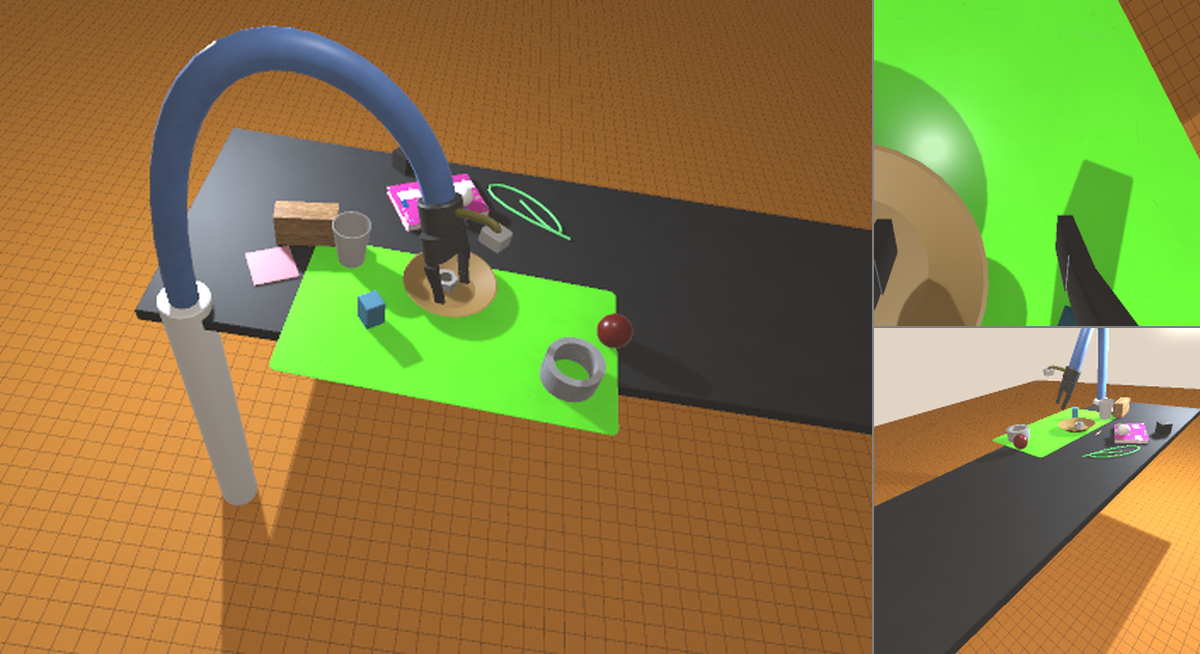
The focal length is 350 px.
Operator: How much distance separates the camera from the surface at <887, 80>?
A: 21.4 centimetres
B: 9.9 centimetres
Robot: A
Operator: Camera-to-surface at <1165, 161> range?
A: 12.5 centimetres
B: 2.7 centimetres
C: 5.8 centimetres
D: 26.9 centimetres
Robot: D
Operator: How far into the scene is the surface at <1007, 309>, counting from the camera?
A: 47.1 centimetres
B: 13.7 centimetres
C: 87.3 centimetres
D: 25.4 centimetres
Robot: D
